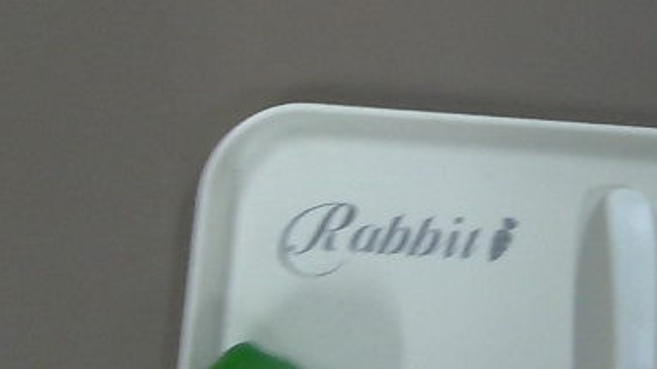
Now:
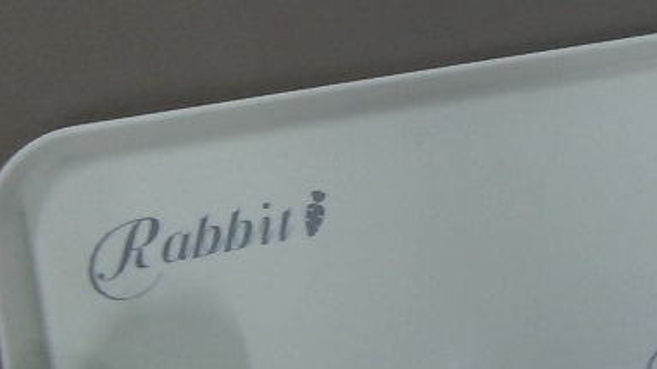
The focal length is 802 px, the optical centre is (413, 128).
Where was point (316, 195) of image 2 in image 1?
[508, 222]
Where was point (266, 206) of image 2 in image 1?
[458, 220]
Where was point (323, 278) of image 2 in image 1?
[493, 305]
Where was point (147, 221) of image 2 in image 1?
[346, 207]
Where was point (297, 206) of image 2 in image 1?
[487, 228]
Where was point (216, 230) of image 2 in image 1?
[406, 231]
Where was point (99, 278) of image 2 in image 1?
[288, 249]
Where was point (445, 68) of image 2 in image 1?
out of view
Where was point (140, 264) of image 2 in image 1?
[329, 246]
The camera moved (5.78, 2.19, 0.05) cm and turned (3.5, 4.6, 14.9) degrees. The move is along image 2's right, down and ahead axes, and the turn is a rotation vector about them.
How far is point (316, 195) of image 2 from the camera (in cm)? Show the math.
Match in image 1: (508, 222)
Lens distortion: small
Corrected for the turn = (508, 222) rotated by (-3.5, -4.6, -14.9) degrees = (472, 251)
Disparity in x = 472 - 316 = 156 px
Pixels from centre = 472 - 413 = 59 px
Depth = (focal length × move right - pixels from centre × move ahead) / disparity = (802 × 5.78 - 59 × 0.05) / 156 = (4635.56 - 2.95) / 156 = 4632.61 / 156 = 29.7 cm
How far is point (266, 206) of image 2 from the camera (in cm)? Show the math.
Match in image 1: (458, 220)
Lens distortion: small
Corrected for the turn = (458, 220) rotated by (-3.5, -4.6, -14.9) degrees = (423, 263)
Disparity in x = 423 - 266 = 157 px
Pixels from centre = 423 - 413 = 10 px
Depth = (focal length × move right - pixels from centre × move ahead) / disparity = (802 × 5.78 - 10 × 0.05) / 157 = (4635.56 - 0.5) / 157 = 4635.06 / 157 = 29.5 cm
